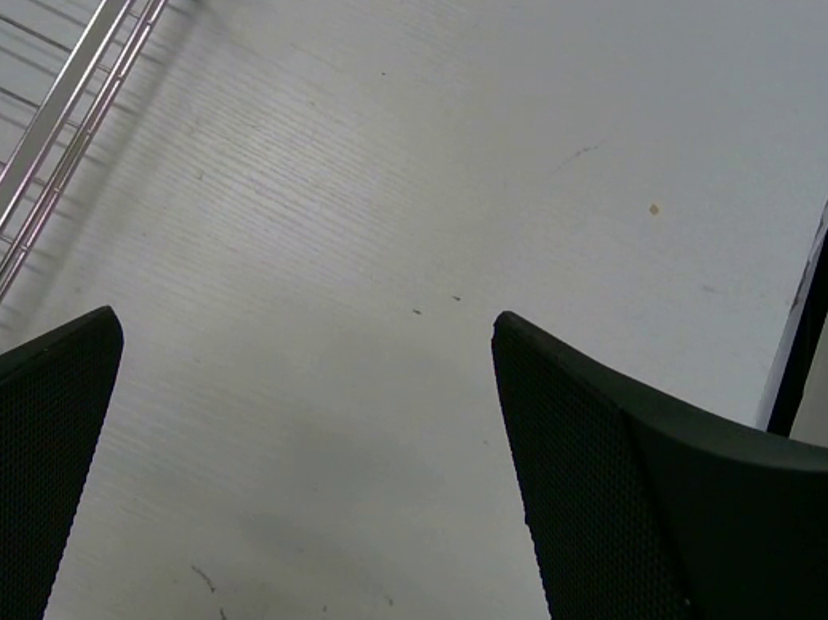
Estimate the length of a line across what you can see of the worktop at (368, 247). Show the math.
Actual size ~ 40.9 cm
Opposite edges: (42, 247), (808, 247)
Size in the image = 808 - 42 = 766 px
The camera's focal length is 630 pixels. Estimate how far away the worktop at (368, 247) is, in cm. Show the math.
Distance = focal length * actual size / size in the image = 630 * 40.9 / 766 = 33.6 cm
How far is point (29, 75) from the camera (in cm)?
30.8
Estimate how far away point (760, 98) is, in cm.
35.3
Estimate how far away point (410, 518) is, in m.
0.304
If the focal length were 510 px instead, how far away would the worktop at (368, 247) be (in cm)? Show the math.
Distance = focal length * actual size / size in the image = 510 * 40.9 / 766 = 27.2 cm
